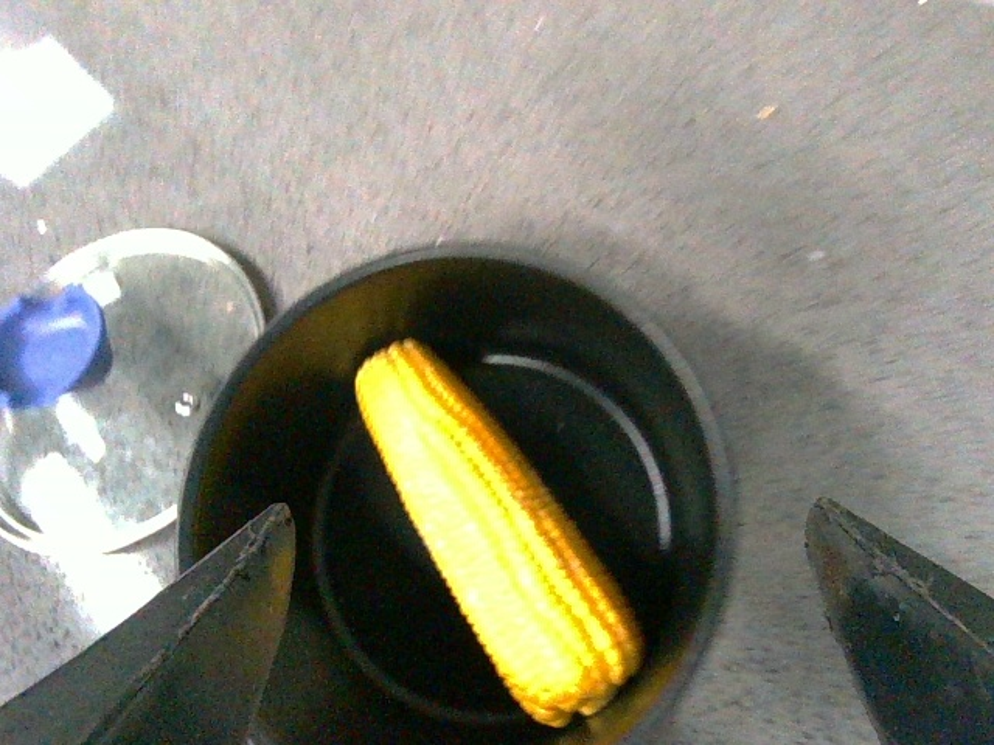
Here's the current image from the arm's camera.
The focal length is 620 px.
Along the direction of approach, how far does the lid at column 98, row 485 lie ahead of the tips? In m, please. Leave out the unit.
0.150
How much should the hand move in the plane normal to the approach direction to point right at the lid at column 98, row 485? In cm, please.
left 19.7, then down 11.9
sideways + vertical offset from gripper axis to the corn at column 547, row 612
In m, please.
right 0.008, then down 0.092
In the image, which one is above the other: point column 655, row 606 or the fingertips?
the fingertips
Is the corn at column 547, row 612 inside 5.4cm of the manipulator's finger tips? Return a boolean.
false
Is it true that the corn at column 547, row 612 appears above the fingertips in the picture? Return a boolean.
false
